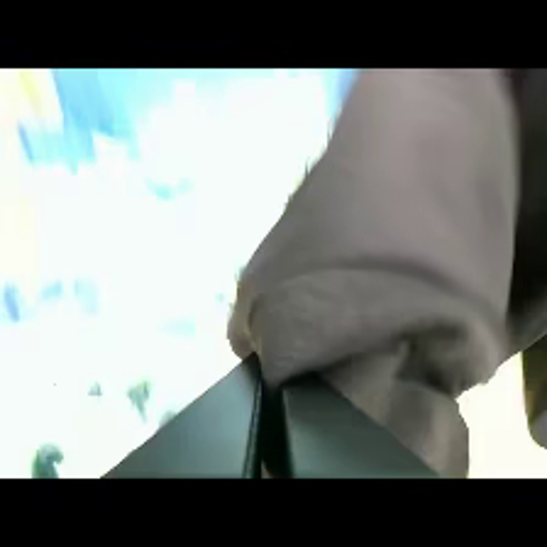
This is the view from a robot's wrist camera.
From the viewpoint of this photo, point (x=47, y=152) is 19.7 in away.
The camera sees point (x=137, y=98) at a depth of 20.6 in.
Looking through the camera, point (x=194, y=220) is about 20.3 in away.
